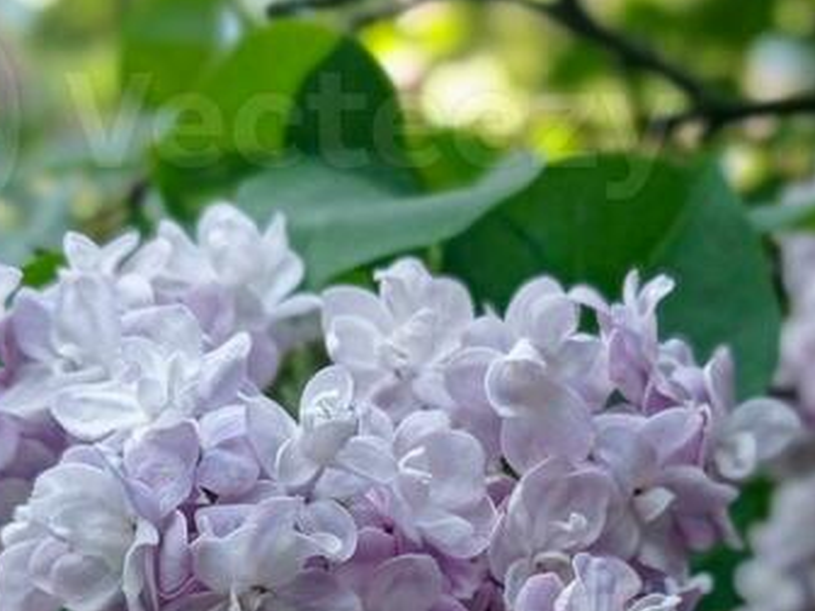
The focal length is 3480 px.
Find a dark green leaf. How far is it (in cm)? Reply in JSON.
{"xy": [372, 212], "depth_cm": 44.4}
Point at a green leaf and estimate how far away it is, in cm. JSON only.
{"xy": [643, 241], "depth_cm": 46.2}
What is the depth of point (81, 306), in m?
0.411
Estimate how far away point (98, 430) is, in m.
0.389
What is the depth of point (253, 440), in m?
0.389
